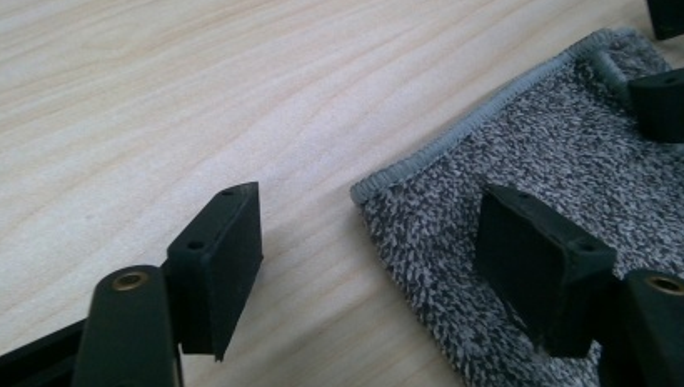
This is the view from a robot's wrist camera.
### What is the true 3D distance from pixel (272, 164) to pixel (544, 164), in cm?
8.7 centimeters

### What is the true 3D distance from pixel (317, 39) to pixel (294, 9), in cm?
1.8 centimeters

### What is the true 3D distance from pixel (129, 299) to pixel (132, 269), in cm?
0.9 centimeters

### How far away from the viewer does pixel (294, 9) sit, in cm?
14.9 centimeters

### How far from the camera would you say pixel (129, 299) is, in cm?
6.1 centimeters

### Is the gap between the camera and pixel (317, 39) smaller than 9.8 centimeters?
Nope

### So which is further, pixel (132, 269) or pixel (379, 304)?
Pixel (379, 304)

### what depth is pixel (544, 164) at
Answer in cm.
11.2 centimeters

